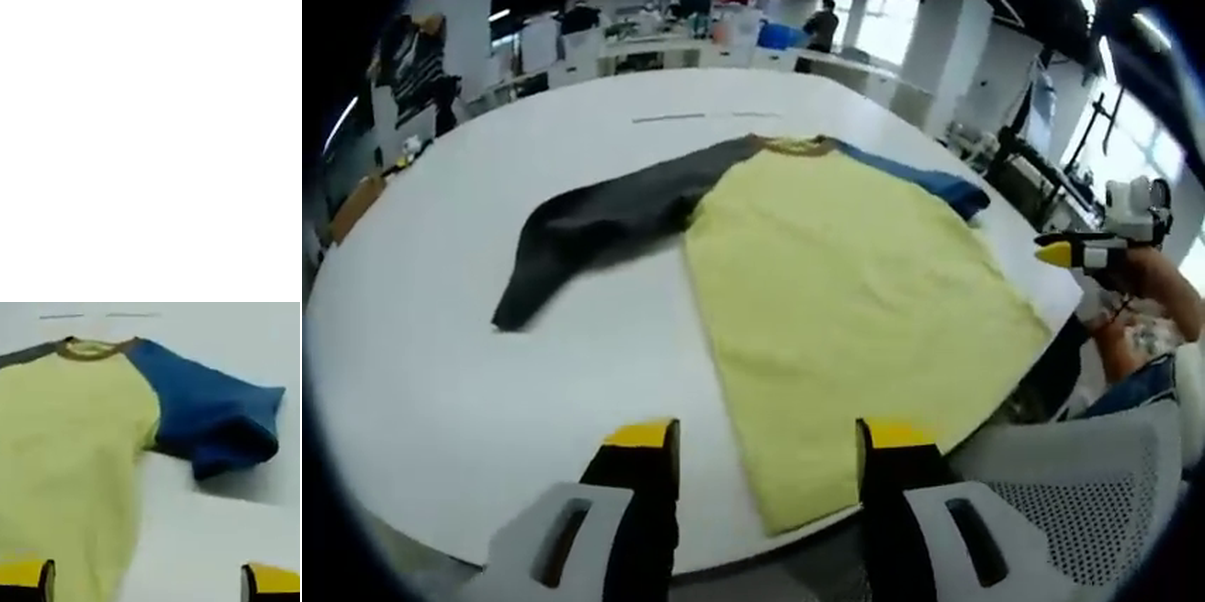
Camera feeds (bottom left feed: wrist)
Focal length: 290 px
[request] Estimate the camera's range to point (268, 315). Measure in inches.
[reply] 17.7 inches
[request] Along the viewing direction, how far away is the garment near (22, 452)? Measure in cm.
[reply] 26.6 centimeters
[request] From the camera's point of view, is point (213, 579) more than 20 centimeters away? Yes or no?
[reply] No
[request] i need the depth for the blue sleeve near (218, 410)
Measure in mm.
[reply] 224 millimeters
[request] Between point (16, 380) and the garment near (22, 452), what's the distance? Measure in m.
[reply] 0.149 meters
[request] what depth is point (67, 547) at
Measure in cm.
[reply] 19.4 centimeters
